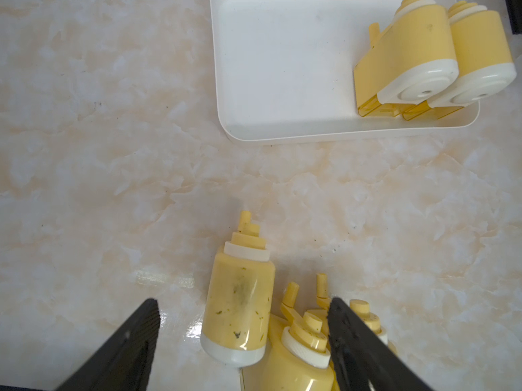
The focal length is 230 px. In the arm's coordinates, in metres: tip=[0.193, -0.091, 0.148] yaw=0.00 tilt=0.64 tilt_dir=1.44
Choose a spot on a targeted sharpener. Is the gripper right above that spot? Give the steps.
Targeted sharpener: at (236, 318)
Going straight down, the gripper lands at: (237, 278)
Gap right in the picture: about 0.000 m
Gap up in the picture: about -0.022 m
Picture right, in the arm's axes = (cos(yaw), sin(yaw)) = (cos(0.00), sin(0.00)) = (1.000, 0.000)
Picture up, in the arm's axes = (-sin(yaw), cos(yaw)) = (0.000, 1.000)
Move = gap right * picture right + gap up * picture up = 0.000 * (1.000, 0.000) + (-0.022) * (0.000, 1.000) = (0.000, -0.022) m
Target = tip + move = (0.193, -0.091) + (0.000, -0.022) = (0.193, -0.113) m
Length of the move = sqrt(0.000^2 + (-0.022)^2) = 0.022 m
Lined up (within 0.02 m)? 0.022 >= 0.02, so no
